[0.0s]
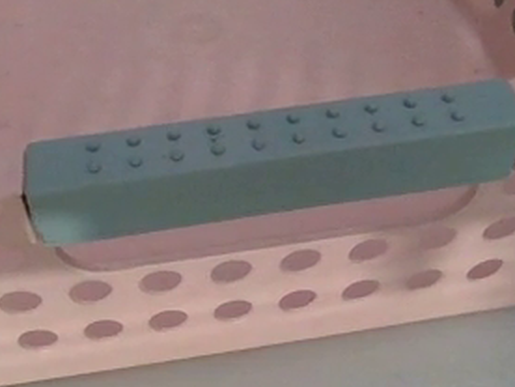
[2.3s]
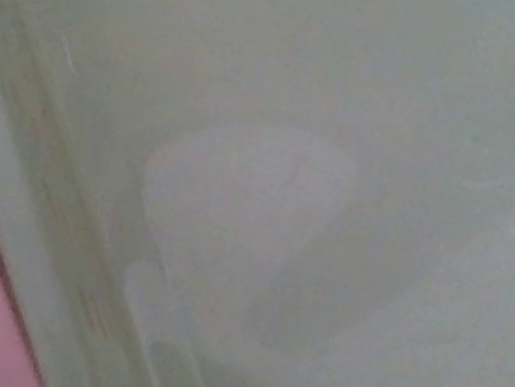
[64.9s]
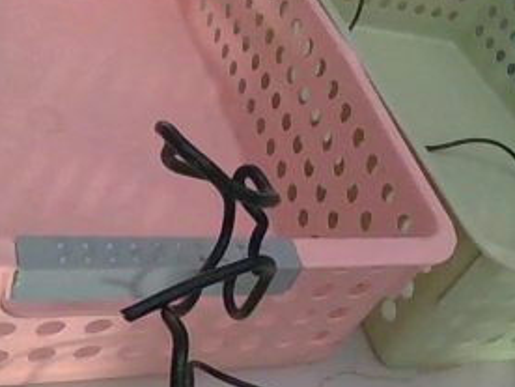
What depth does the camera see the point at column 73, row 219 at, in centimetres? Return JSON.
{"value_cm": 29.6}
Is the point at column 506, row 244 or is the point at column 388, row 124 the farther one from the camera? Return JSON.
{"value": "point at column 506, row 244"}
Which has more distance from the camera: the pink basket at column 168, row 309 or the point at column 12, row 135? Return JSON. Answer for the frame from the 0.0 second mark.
{"value": "point at column 12, row 135"}
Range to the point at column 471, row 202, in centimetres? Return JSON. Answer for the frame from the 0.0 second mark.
{"value_cm": 14.8}
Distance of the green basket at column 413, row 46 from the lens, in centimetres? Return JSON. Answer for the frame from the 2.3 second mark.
{"value_cm": 18.7}
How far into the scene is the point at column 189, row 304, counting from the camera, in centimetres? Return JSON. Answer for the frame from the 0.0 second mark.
{"value_cm": 15.7}
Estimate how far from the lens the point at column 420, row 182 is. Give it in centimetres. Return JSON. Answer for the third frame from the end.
{"value_cm": 12.7}
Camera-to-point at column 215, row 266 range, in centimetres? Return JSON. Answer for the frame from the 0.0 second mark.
{"value_cm": 14.8}
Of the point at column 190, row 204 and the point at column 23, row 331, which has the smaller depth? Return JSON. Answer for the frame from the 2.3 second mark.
{"value": "point at column 23, row 331"}
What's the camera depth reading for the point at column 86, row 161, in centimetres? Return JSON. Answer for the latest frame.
{"value_cm": 32.3}
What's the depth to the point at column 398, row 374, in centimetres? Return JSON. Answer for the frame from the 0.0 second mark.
{"value_cm": 17.9}
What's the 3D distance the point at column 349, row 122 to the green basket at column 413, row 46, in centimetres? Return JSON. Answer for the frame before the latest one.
{"value_cm": 2.7}
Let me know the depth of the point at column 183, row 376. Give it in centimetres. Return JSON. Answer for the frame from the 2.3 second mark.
{"value_cm": 15.8}
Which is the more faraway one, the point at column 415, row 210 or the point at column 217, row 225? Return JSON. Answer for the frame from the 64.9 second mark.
{"value": "point at column 217, row 225"}
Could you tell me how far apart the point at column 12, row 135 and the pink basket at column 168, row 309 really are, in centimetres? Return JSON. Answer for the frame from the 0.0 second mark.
{"value_cm": 10.8}
